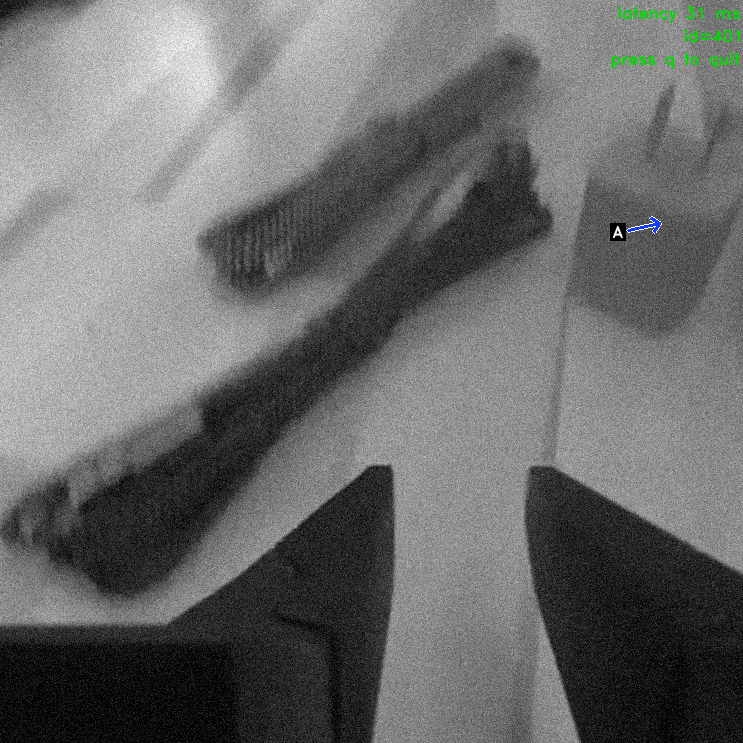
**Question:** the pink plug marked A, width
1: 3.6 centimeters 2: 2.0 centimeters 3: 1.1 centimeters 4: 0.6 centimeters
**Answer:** 1: 3.6 centimeters

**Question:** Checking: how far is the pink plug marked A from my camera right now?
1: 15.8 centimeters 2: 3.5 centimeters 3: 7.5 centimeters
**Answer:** 1: 15.8 centimeters

